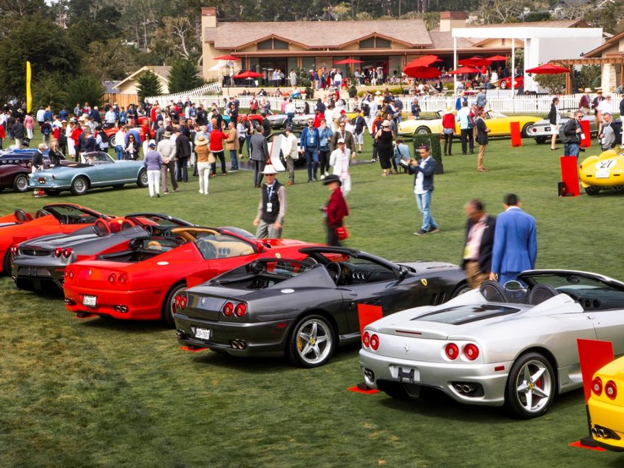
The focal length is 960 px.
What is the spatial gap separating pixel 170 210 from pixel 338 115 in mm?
11523

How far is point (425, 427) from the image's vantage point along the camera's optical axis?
840 cm

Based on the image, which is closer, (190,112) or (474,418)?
(474,418)

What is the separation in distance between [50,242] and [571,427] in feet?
31.3

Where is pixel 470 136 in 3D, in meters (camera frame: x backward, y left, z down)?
(-33.47, -5.55, -3.43)

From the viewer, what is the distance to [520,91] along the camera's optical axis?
2146 inches

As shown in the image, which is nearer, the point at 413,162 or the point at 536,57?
the point at 413,162

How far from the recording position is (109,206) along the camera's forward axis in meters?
26.4

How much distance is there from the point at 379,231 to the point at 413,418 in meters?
11.3

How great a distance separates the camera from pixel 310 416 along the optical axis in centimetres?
884

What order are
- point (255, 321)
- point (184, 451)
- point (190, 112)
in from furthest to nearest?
point (190, 112) → point (255, 321) → point (184, 451)

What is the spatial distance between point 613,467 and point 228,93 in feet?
205

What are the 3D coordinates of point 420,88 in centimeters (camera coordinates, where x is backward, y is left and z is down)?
(-5980, -678, -913)

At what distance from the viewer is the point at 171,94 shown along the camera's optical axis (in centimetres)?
7269

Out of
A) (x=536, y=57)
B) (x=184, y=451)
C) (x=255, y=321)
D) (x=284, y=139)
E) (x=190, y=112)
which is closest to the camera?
(x=184, y=451)

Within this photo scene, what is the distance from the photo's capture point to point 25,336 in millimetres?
12621

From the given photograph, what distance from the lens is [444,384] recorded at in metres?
8.26

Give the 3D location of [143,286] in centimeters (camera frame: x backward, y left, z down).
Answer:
(-1225, 215, 67)

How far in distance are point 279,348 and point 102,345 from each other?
292 centimetres

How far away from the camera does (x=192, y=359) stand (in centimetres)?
1122

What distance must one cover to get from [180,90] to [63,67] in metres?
9.80

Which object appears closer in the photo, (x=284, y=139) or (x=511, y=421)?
(x=511, y=421)

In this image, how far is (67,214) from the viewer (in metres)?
17.3
